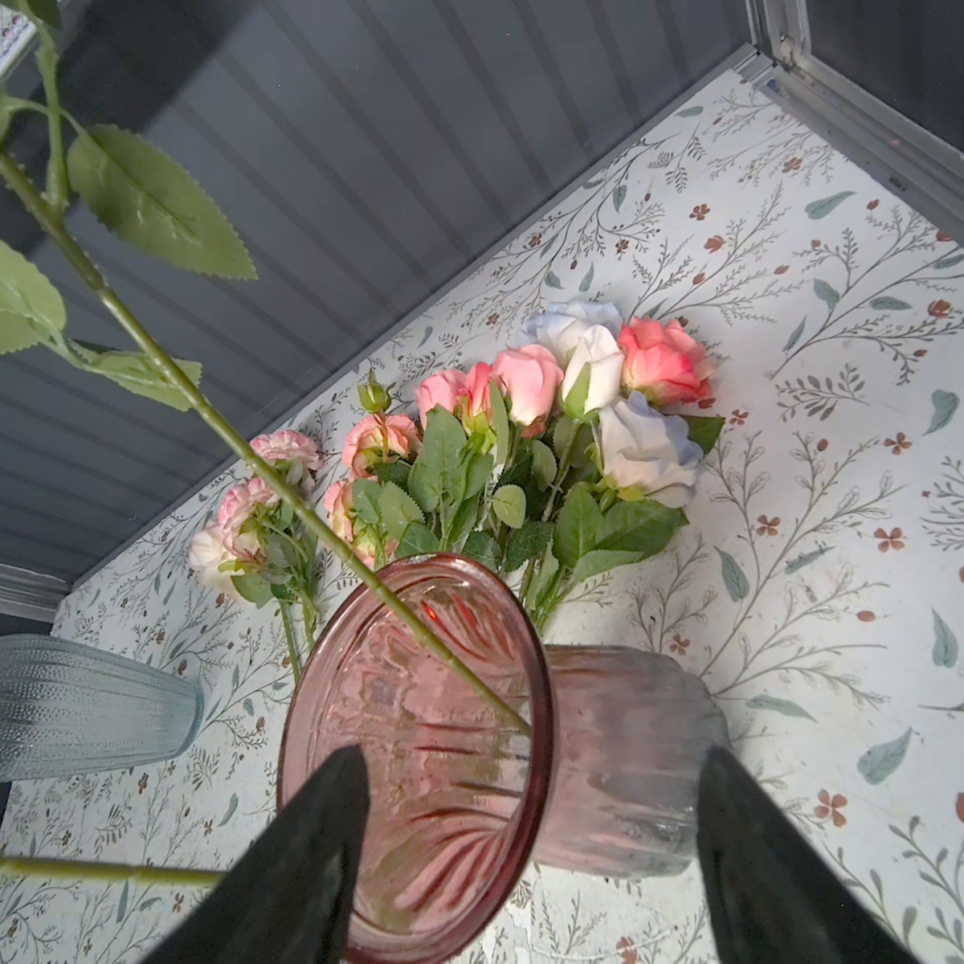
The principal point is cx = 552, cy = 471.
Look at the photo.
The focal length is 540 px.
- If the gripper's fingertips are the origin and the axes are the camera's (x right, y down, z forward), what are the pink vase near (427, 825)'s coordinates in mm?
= (-32, 58, 81)
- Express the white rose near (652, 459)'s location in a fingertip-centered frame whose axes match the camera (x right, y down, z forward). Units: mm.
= (75, -56, 237)
